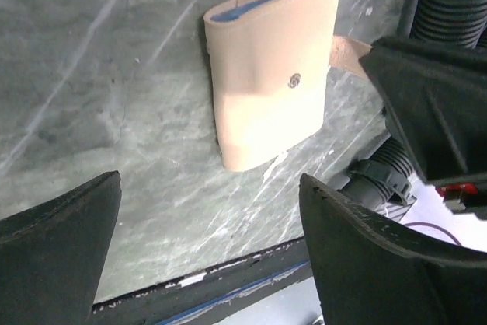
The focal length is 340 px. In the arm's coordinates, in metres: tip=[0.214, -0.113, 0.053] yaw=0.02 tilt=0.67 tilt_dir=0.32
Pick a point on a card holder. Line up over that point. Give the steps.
Card holder: pixel (269, 27)
Going straight down, the gripper lands at: (157, 126)
Gap right in the image: about 0.056 m
Gap up in the image: about 0.048 m
Image right, in the arm's axes = (cos(yaw), sin(yaw)) = (cos(0.02), sin(0.02)) = (1.000, 0.020)
Image up, in the arm's axes = (-sin(yaw), cos(yaw)) = (-0.020, 1.000)
Move = gap right * image right + gap up * image up = 0.056 * (1.000, 0.020) + 0.048 * (-0.020, 1.000) = (0.055, 0.049) m
New position = tip + move = (0.214, -0.113) + (0.055, 0.049) = (0.269, -0.064) m
Length of the move = sqrt(0.055^2 + 0.049^2) = 0.074 m
Lined up before moving (within 0.02 m)? 0.074 >= 0.02, so no
